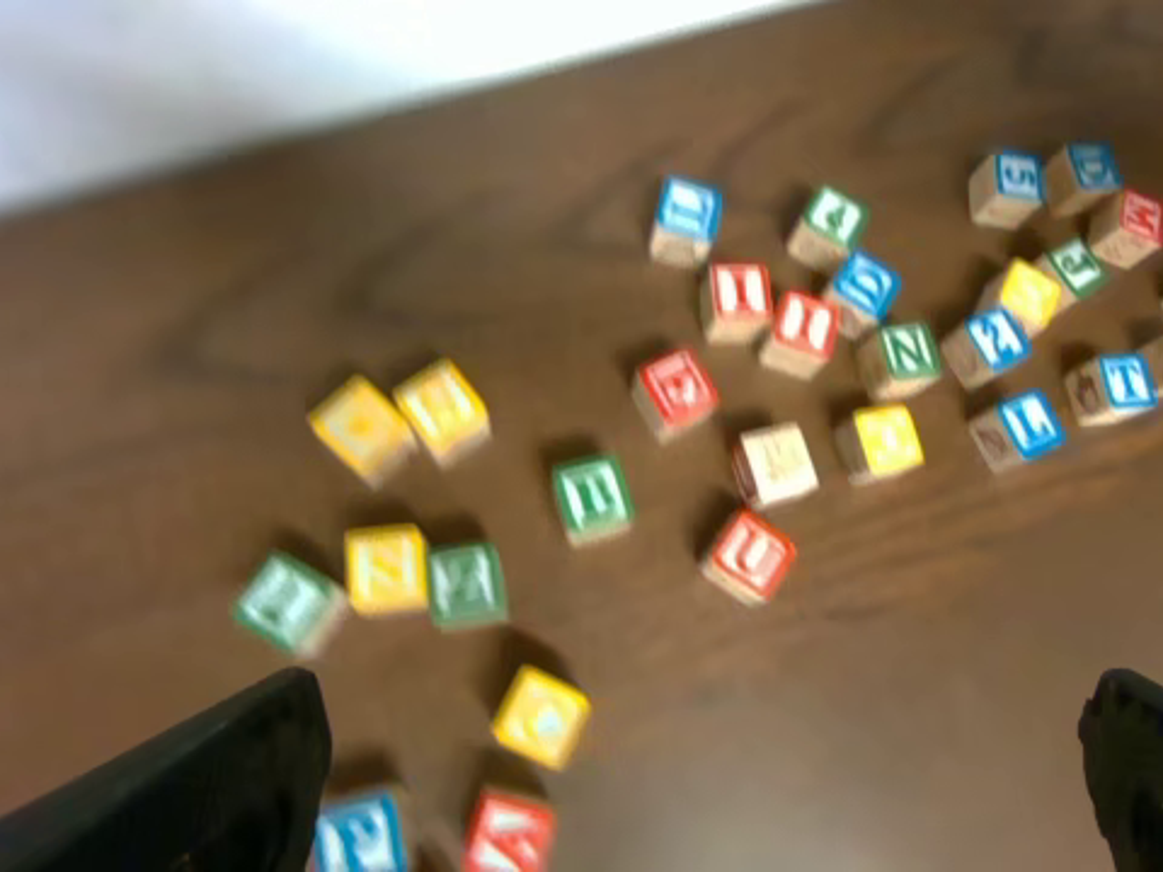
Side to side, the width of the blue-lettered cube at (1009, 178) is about 4.0 cm.
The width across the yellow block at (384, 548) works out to 3.1 cm.
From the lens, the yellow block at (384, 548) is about 33.1 cm away.
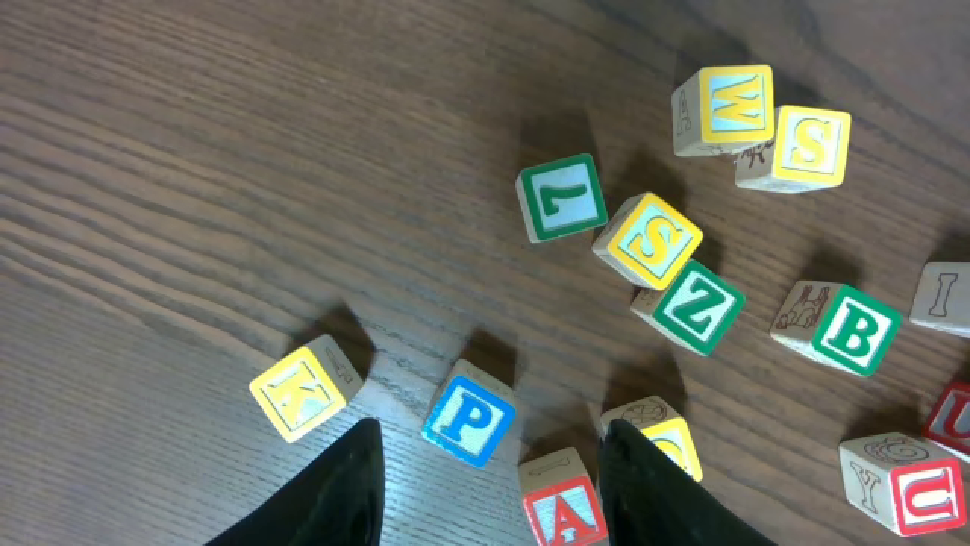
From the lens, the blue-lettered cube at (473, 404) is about 20.0 cm away.
